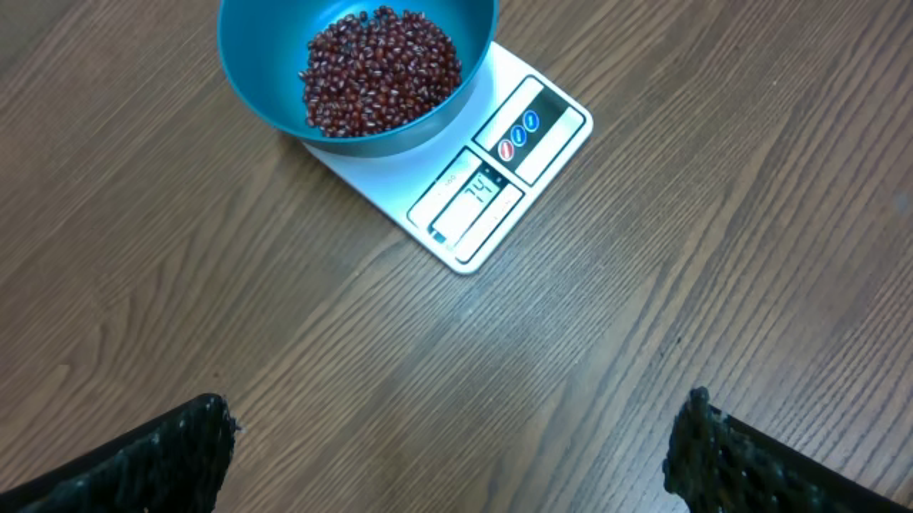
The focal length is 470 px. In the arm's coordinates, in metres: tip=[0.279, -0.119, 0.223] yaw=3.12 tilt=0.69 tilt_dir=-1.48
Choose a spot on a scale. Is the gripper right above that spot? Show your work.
Scale: at (491, 180)
Where the gripper would land: (486, 382)
Error right in the picture: about 0.005 m
Error up in the picture: about 0.139 m
Picture right, in the arm's axes = (cos(yaw), sin(yaw)) = (cos(3.12), sin(3.12)) = (-1.000, 0.022)
Picture up, in the arm's axes = (-sin(yaw), cos(yaw)) = (-0.022, -1.000)
Move = error right * picture right + error up * picture up = 0.005 * (-1.000, 0.022) + 0.139 * (-0.022, -1.000) = (-0.008, -0.139) m
New position = tip + move = (0.279, -0.119) + (-0.008, -0.139) = (0.271, -0.258) m
Length of the move = sqrt((-0.008)^2 + (-0.139)^2) = 0.139 m
Lined up (within 0.02 m)? 0.139 >= 0.02, so no
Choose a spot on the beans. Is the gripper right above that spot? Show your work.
Beans: at (380, 70)
Where the gripper would land: (486, 382)
Error right in the picture: about -0.070 m
Error up in the picture: about 0.208 m
Picture right, in the arm's axes = (cos(yaw), sin(yaw)) = (cos(3.12), sin(3.12)) = (-1.000, 0.022)
Picture up, in the arm's axes = (-sin(yaw), cos(yaw)) = (-0.022, -1.000)
Move = error right * picture right + error up * picture up = -0.070 * (-1.000, 0.022) + 0.208 * (-0.022, -1.000) = (0.065, -0.210) m
New position = tip + move = (0.279, -0.119) + (0.065, -0.210) = (0.344, -0.329) m
Length of the move = sqrt(0.065^2 + (-0.210)^2) = 0.220 m
Lined up (within 0.02 m)? 0.220 >= 0.02, so no
